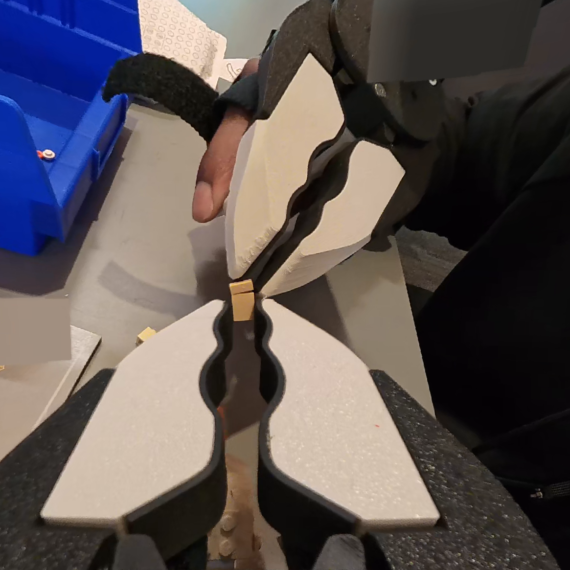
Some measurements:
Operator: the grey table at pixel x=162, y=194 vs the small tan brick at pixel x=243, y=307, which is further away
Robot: grey table
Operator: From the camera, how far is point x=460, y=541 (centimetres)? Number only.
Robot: 5.8
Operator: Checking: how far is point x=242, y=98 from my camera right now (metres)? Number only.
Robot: 0.170
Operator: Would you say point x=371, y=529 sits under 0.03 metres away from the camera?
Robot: No.
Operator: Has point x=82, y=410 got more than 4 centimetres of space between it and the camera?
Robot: Yes.
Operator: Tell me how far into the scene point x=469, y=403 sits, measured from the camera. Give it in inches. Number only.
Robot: 12.4
